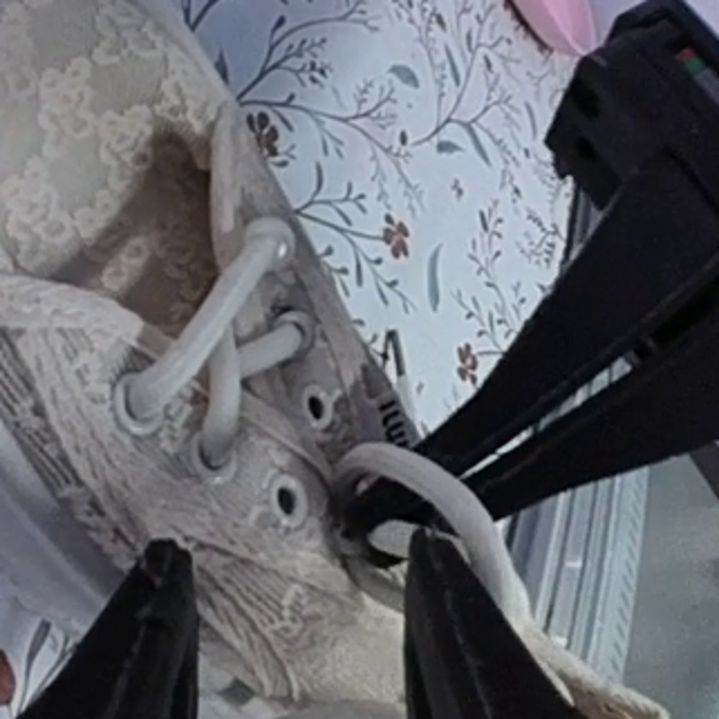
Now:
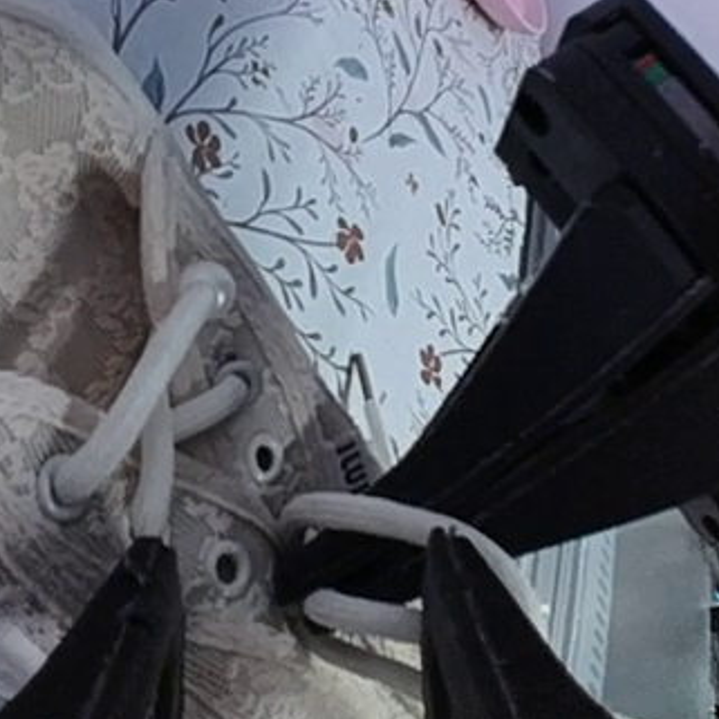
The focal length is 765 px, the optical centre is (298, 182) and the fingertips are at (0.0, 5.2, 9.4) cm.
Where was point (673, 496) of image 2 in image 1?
[705, 434]
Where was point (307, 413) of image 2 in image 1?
[353, 372]
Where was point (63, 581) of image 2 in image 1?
[130, 491]
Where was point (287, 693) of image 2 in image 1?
[334, 625]
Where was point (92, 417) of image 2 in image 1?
[163, 342]
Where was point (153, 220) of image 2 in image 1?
[223, 177]
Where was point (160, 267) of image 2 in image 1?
[228, 219]
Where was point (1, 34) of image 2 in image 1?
[95, 2]
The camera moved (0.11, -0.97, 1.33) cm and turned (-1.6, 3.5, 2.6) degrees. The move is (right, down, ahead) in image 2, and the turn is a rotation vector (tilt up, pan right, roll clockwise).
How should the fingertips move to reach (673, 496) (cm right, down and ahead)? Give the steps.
In image 1: (705, 434)
Lens distortion: too large to triangulate
Depth by eye ≈ 9.0 cm
Right of the camera ≈ 5.1 cm
Down from the camera ≈ 4.3 cm
From the fingertips = (right, down, depth) - fingertips = (5.1, 4.3, 9.0) - (0.0, 5.2, 9.4) = (5.1, -0.9, -0.4) cm
Between the fingers? no
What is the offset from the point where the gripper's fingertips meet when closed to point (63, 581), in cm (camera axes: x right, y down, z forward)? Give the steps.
In image 1: (130, 491)
Lens distortion: too large to triangulate
Depth by eye ≈ 8.2 cm
Right of the camera ≈ -2.9 cm
Down from the camera ≈ 4.9 cm
From the fingertips = (right, down, depth) - fingertips = (-2.9, 4.9, 8.2) - (0.0, 5.2, 9.4) = (-2.9, -0.3, -1.2) cm
Between the fingers? maybe
